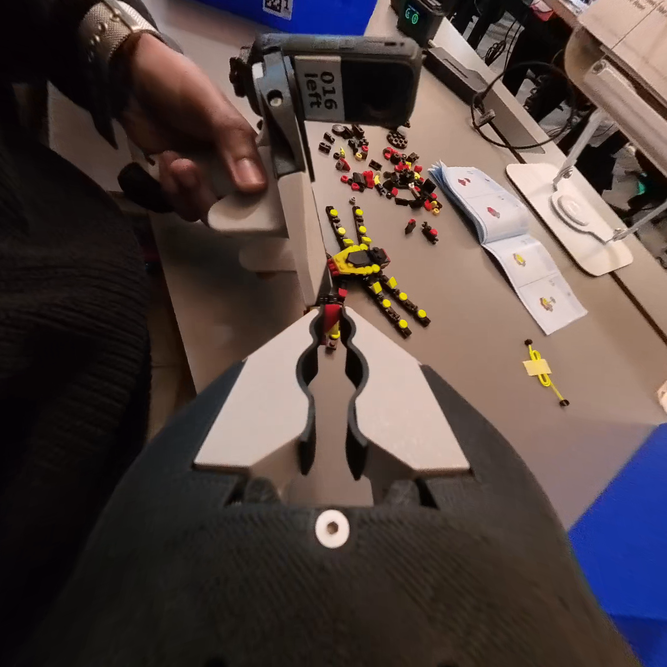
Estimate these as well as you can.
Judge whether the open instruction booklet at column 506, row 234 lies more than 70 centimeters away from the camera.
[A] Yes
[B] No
[B]
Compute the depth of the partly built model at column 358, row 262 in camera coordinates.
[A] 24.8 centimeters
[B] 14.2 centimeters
[A]
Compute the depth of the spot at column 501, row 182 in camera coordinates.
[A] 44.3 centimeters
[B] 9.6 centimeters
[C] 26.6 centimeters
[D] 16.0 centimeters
[A]
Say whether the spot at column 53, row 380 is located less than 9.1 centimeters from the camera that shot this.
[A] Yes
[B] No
[B]
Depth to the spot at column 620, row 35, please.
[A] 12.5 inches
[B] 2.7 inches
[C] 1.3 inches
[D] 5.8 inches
[A]
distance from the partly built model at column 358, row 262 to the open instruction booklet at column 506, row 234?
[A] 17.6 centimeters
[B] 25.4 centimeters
[B]
